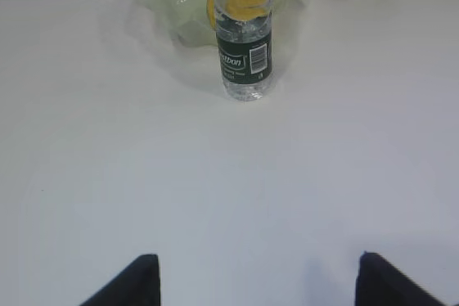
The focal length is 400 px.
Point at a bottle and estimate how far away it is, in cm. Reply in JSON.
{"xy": [243, 14], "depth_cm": 39.0}
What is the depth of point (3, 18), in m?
0.62
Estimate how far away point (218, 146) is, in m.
0.44
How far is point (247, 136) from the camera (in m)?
0.44
